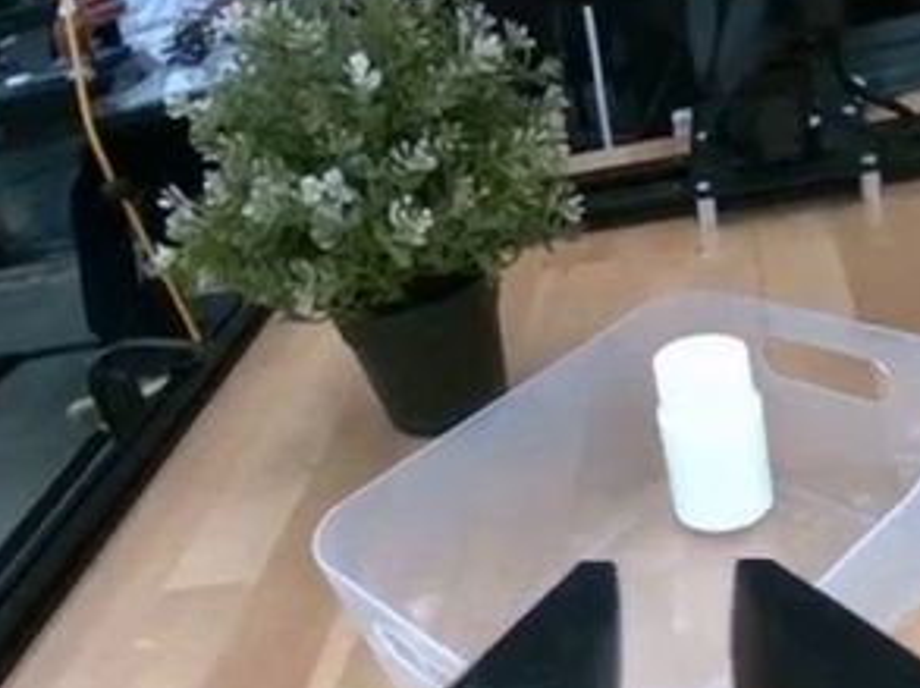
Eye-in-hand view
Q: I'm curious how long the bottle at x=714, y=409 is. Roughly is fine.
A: The estimated length of the bottle at x=714, y=409 is 78 millimetres.
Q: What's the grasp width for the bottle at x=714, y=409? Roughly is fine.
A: The real width of the bottle at x=714, y=409 is roughly 38 millimetres.
